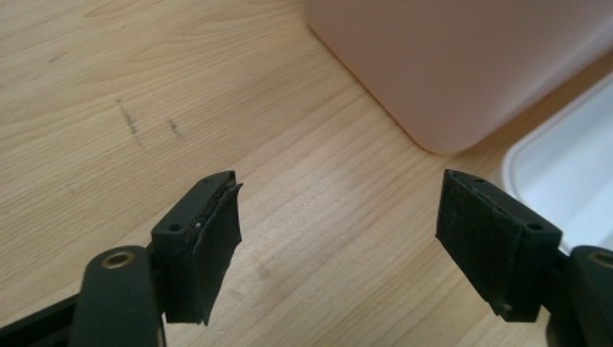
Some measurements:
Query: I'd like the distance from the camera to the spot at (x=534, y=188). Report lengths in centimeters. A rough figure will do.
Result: about 18 centimeters
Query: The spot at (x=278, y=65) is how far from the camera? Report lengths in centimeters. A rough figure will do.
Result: about 21 centimeters
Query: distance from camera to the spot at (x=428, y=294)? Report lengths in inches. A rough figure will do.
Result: about 6 inches
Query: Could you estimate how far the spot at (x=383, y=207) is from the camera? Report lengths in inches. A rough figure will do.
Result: about 7 inches
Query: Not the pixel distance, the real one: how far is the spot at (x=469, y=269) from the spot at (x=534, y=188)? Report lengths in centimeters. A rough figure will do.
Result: about 12 centimeters
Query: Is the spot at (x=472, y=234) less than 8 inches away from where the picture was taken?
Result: yes
